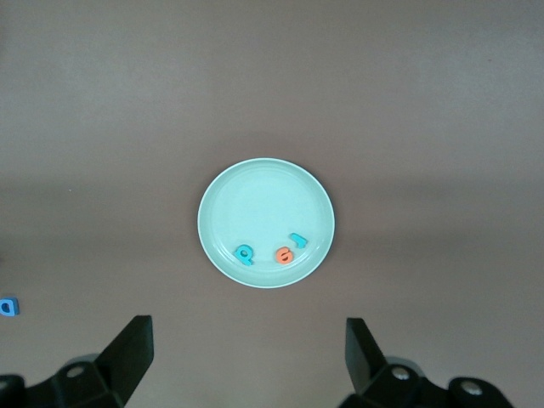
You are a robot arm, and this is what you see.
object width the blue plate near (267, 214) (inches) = 7.8
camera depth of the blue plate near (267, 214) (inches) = 19.4
